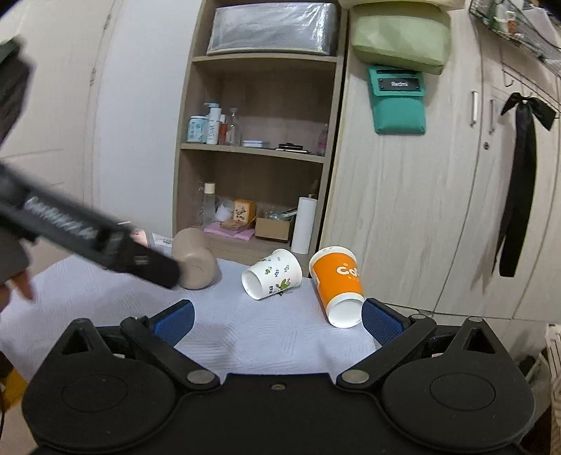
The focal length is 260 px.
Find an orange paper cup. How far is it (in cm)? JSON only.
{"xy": [333, 272], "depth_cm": 40.5}
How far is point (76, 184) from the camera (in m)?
1.123
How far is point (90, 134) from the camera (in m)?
1.119
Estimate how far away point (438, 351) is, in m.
0.072
